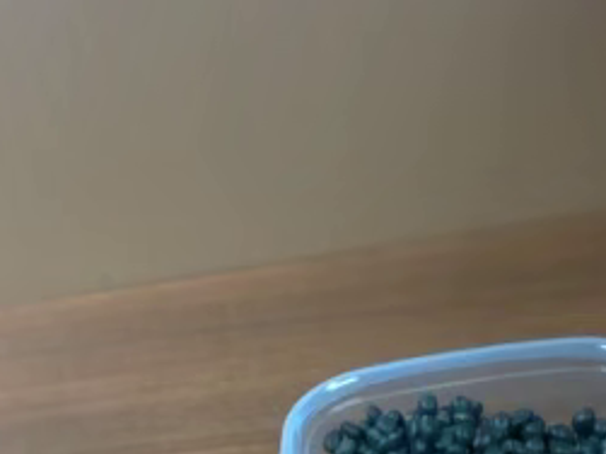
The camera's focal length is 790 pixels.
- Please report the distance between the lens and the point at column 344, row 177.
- 24.3 inches
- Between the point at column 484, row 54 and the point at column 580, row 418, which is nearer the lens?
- The point at column 580, row 418
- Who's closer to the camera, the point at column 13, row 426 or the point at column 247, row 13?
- The point at column 13, row 426
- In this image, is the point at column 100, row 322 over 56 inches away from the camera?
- No
